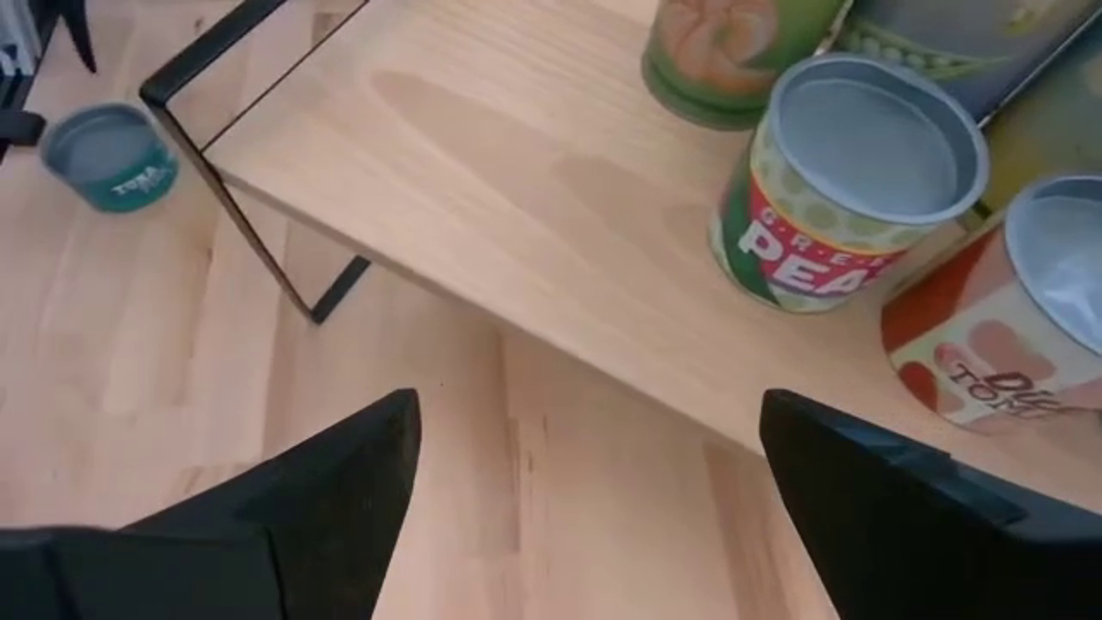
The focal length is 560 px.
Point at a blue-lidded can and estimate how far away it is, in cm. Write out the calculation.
Location: (105, 152)
Edge pixels: (76, 113), (141, 206)
Span in the image = √((141 - 76)² + (206 - 113)²) = 113 px
True span ≈ 7.1 cm
Distance = focal length × true span / span in the image = 560 × 7.1 / 113 = 35.2 cm
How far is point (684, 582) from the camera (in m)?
0.290
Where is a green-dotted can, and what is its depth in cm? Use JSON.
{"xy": [725, 43], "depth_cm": 20.3}
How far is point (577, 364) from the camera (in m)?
0.189
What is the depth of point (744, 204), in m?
0.178
